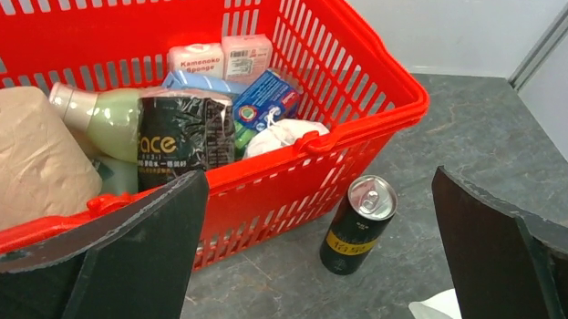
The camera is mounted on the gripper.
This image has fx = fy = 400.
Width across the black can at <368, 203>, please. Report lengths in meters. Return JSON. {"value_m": 0.051}
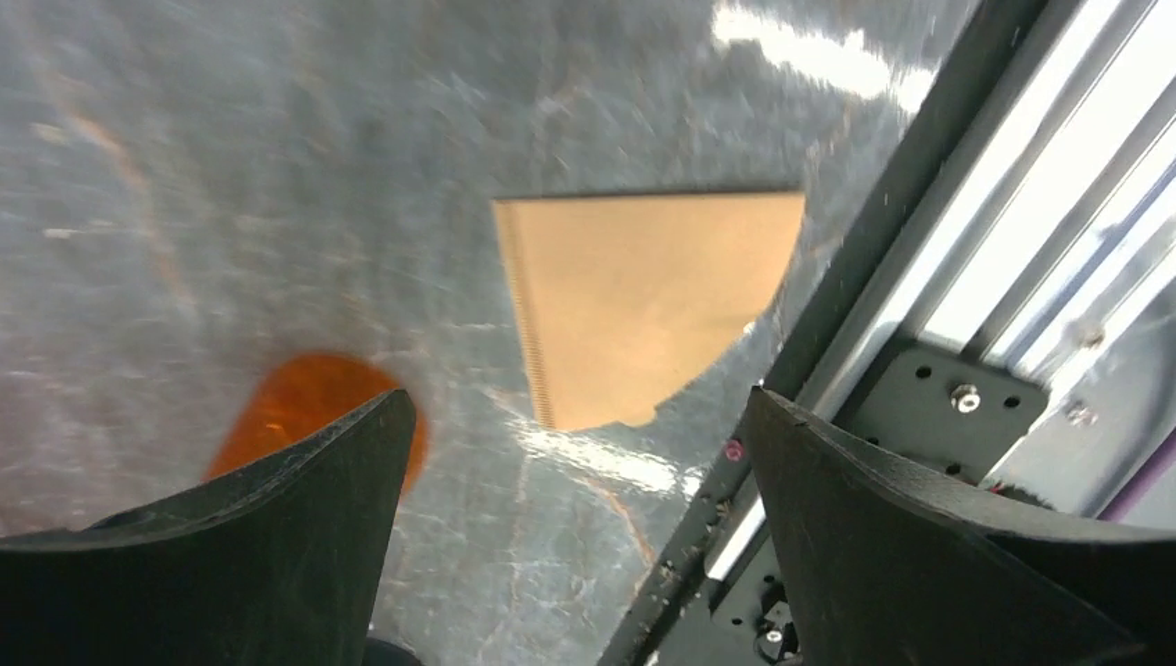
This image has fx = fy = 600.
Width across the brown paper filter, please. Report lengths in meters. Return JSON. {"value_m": 0.106}
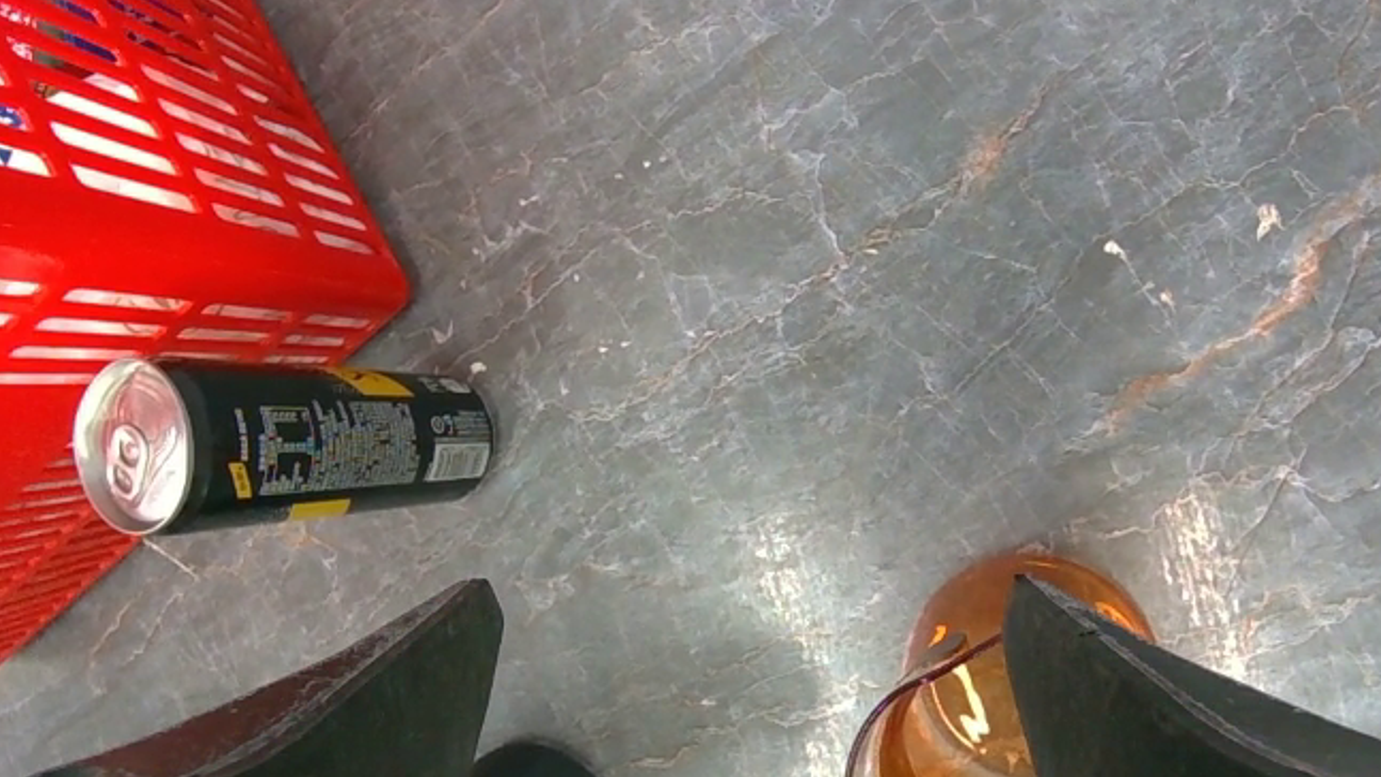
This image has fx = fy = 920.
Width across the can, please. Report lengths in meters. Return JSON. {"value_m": 0.051}
